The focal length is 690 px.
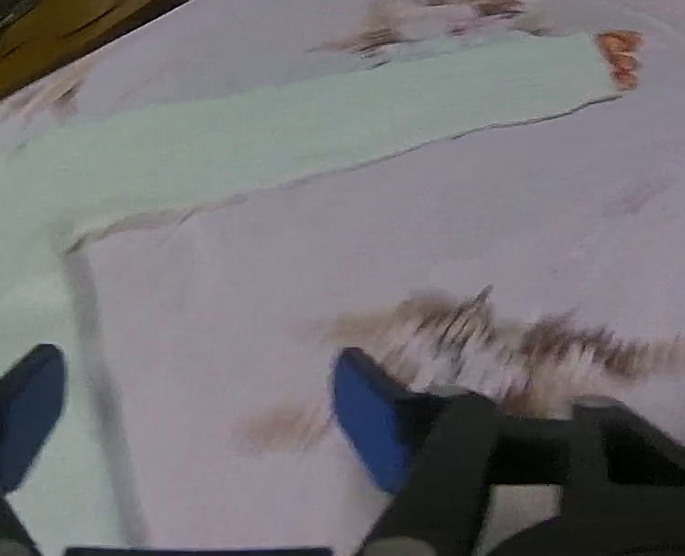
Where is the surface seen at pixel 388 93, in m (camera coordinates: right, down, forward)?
(0.035, -0.130, 0.477)

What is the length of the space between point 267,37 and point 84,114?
0.18m

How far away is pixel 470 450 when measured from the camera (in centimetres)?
8.6

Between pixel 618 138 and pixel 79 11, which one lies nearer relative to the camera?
pixel 618 138

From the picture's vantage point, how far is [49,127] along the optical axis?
568mm

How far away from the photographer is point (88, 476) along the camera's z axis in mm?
305

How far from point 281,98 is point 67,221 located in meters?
0.18

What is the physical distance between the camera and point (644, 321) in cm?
30.2

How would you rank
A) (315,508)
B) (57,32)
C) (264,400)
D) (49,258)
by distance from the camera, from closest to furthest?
(315,508), (264,400), (49,258), (57,32)

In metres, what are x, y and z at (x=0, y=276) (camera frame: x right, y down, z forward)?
(-0.232, 0.002, 0.428)

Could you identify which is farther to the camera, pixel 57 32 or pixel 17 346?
pixel 57 32

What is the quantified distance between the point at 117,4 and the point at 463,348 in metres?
0.91

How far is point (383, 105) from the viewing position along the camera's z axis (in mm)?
467

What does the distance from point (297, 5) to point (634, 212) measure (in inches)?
15.78

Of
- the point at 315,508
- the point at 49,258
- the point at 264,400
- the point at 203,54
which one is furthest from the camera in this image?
the point at 203,54

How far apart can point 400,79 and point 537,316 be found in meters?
0.24

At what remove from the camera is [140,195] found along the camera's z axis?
18.07 inches

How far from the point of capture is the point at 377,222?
390 millimetres

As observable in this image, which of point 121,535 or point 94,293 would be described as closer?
point 121,535

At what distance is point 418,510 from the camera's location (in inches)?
2.81

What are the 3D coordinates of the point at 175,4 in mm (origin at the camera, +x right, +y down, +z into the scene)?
(-251, -424, 979)

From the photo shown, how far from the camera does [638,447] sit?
0.09 m

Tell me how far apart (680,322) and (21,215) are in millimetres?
445
